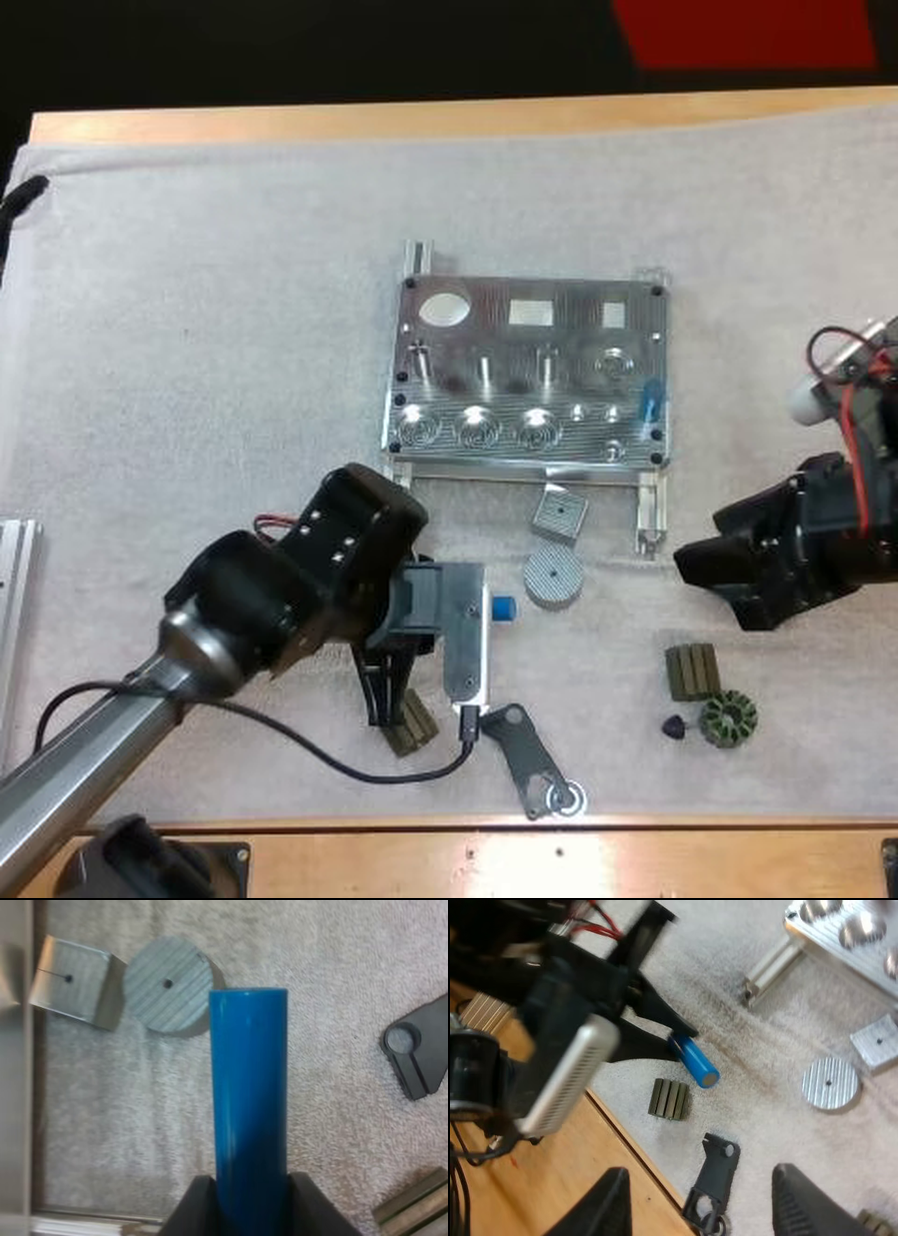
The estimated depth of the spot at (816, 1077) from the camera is 39.9 centimetres.
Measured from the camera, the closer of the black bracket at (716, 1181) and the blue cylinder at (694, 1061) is the blue cylinder.
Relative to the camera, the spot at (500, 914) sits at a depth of 24.4 centimetres.
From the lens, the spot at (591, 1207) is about 8.8 centimetres away.
